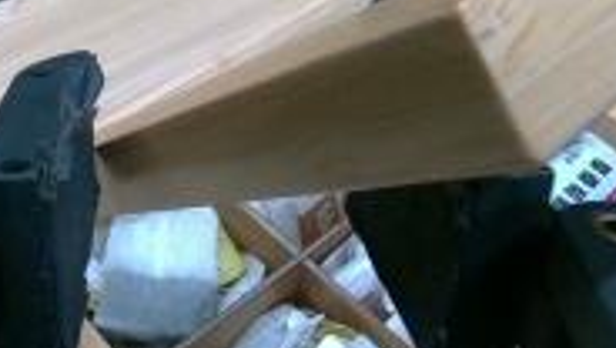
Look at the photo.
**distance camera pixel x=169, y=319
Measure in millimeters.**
232 millimeters

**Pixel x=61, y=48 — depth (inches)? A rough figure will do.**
16 inches

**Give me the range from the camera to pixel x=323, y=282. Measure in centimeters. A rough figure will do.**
24 centimeters

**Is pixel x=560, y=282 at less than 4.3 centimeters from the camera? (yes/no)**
no

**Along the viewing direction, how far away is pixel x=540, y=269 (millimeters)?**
85 millimeters

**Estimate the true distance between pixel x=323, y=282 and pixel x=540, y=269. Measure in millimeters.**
156 millimeters

